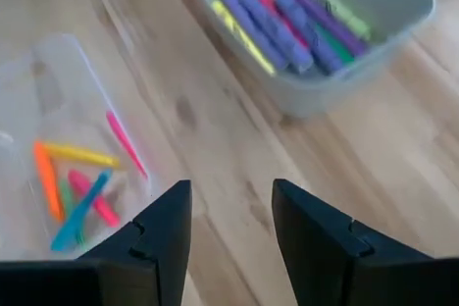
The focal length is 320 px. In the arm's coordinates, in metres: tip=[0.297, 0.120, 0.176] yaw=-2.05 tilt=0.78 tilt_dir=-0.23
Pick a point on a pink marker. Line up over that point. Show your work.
Pink marker: at (115, 126)
Where the gripper would land: (266, 239)
Offset right in the picture ≈ -0.152 m
Offset up in the picture ≈ 0.119 m
Picture right, in the arm's axes = (cos(yaw), sin(yaw)) = (cos(-2.05), sin(-2.05)) = (-0.461, -0.887)
Picture up, in the arm's axes = (-sin(yaw), cos(yaw)) = (0.887, -0.461)
Move = offset right · picture right + offset up · picture up = -0.152 · (-0.461, -0.887) + 0.119 · (0.887, -0.461) = (0.176, 0.080) m
Target = tip + move = (0.297, 0.120) + (0.176, 0.080) = (0.473, 0.200) m
Length of the move = √(0.176² + 0.080²) = 0.193 m
Lined up before moving (within 0.02 m)? 0.193 ≥ 0.02, so no
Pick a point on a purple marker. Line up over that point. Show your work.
Purple marker: at (270, 23)
Where the gripper would land: (266, 239)
Offset right in the picture ≈ 0.020 m
Offset up in the picture ≈ 0.212 m
Picture right, in the arm's axes = (cos(yaw), sin(yaw)) = (cos(-2.05), sin(-2.05)) = (-0.461, -0.887)
Picture up, in the arm's axes = (-sin(yaw), cos(yaw)) = (0.887, -0.461)
Move = offset right · picture right + offset up · picture up = 0.020 · (-0.461, -0.887) + 0.212 · (0.887, -0.461) = (0.179, -0.115) m
Target = tip + move = (0.297, 0.120) + (0.179, -0.115) = (0.476, 0.005) m
Length of the move = √(0.179² + (-0.115)²) = 0.213 m
Lined up before moving (within 0.02 m)? 0.213 ≥ 0.02, so no
